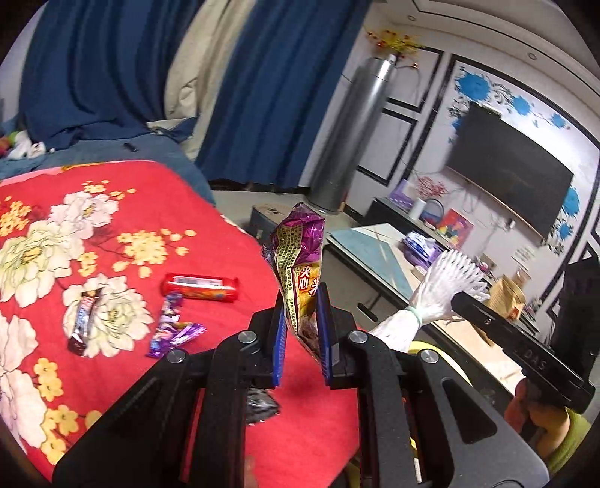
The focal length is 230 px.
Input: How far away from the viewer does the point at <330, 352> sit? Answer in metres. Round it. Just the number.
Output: 0.07
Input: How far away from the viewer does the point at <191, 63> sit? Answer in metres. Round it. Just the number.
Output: 1.02
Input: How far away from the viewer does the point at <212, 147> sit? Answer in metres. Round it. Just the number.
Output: 1.61
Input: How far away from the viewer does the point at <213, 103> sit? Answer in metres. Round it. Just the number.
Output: 1.42
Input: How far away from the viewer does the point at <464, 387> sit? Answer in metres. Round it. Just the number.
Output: 0.04
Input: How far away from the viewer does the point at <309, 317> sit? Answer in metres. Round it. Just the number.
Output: 0.11
